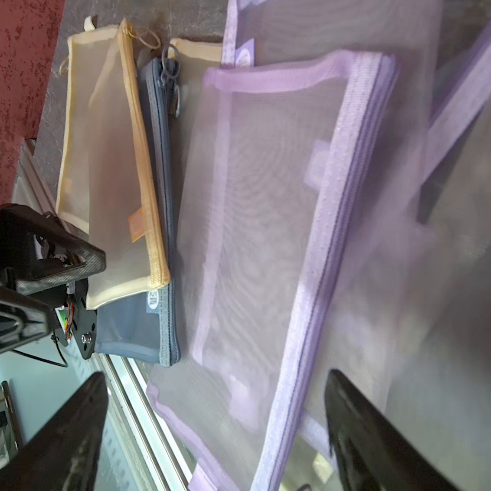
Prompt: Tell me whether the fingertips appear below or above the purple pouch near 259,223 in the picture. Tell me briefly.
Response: The fingertips appear below the purple pouch near 259,223 in the picture.

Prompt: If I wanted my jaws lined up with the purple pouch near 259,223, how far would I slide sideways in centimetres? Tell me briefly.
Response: 2.6cm to the right.

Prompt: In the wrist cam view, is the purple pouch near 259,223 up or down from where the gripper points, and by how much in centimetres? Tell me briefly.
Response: Around 1.7cm up, I think.

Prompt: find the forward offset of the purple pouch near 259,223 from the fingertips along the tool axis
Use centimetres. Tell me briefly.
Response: About 8.3cm, forward only.

